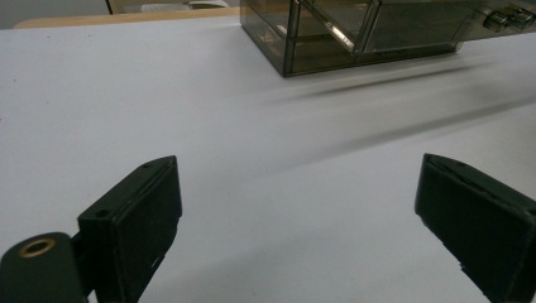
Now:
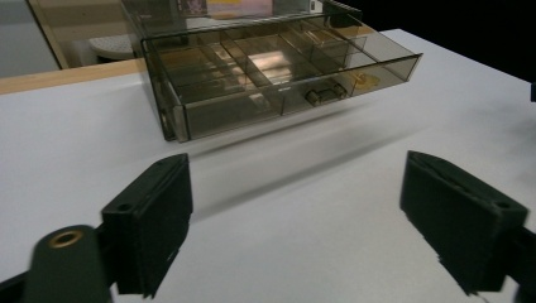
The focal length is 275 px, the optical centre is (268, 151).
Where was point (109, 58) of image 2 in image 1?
hidden
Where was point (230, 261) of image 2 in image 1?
[389, 198]
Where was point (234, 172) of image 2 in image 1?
[364, 113]
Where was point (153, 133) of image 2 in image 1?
[265, 69]
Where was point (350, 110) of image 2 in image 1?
[473, 68]
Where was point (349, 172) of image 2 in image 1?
[494, 126]
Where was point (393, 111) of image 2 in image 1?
[524, 73]
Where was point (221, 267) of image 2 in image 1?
[381, 202]
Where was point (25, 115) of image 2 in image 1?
[132, 43]
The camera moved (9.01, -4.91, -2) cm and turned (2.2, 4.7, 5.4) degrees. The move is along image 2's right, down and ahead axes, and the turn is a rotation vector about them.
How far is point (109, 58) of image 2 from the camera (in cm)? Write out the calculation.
Same point in image 1: hidden, so can't triangulate
Depth by eye: about 166.1 cm
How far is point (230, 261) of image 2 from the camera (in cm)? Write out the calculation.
Same point in image 1: (389, 198)
Lens distortion: small
Corrected for the turn = (389, 198) rotated by (-2.2, -4.7, -5.4) degrees = (368, 197)
Disparity in x = 368 - 230 = 138 px
Pixels from centre = 368 - 268 = 100 px
Depth = (focal length * move right - pixels from centre * move ahead) / disparity = (275 * 9.01 - 100 * (-2)) / 138 = (2477.75 - (-200)) / 138 = 2677.75 / 138 = 19.4 cm
